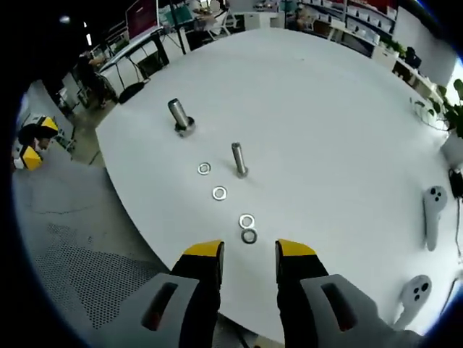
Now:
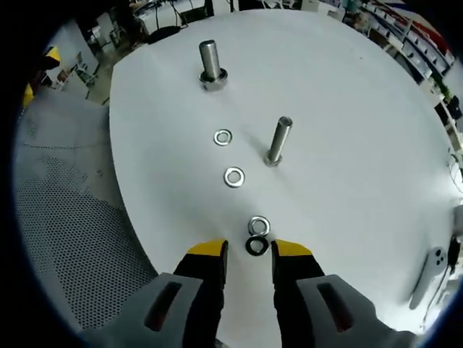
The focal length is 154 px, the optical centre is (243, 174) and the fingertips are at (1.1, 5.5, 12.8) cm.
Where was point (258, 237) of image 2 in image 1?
[248, 229]
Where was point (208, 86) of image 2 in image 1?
[183, 133]
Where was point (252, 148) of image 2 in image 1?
[227, 169]
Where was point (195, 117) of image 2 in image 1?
[180, 159]
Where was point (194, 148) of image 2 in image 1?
[186, 182]
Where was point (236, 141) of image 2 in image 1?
[214, 168]
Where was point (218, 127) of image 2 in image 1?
[198, 162]
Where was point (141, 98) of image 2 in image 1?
[132, 154]
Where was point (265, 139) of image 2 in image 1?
[234, 160]
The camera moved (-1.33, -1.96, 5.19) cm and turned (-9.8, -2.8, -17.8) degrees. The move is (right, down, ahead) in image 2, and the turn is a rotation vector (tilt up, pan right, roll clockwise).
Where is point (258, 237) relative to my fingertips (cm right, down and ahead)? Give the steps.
In image 1: (248, 229)
Lens distortion: small
Without the rotation = (248, 229) rotated by (9.8, 2.8, 17.8) degrees = (243, 201)
Parallax in y = 201 − 237 = -36 px
Pixels from centre = 201 − 174 = 27 px
Depth = (focal length × move down − pixels from centre × move ahead) ÷ parallax = (154 × (-1.96) − 27 × 5.19) ÷ (-36) = (-301.84 − 140.13) ÷ (-36) = -441.97 ÷ (-36) = 12.3 cm
Right of the camera ≈ 1.3 cm
Down from the camera ≈ 5.4 cm
From the fingertips = (right, down, depth) − fingertips = (1.3, 5.4, 12.3) − (1.1, 5.5, 12.8) = (0.2, -0.1, -0.5) cm
Would the fingertips close on that exact spot? yes
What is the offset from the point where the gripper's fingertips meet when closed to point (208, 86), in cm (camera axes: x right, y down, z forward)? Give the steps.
In image 1: (183, 133)
Lens distortion: too large to triangulate
Estimated depth ≈ 16.8 cm
Right of the camera ≈ -4.4 cm
Down from the camera ≈ -11.0 cm
From the fingertips = (right, down, depth) − fingertips = (-4.4, -11.0, 16.8) − (1.1, 5.5, 12.8) = (-5.5, -16.5, 4.0) cm
Would the fingertips close on that exact spot? no
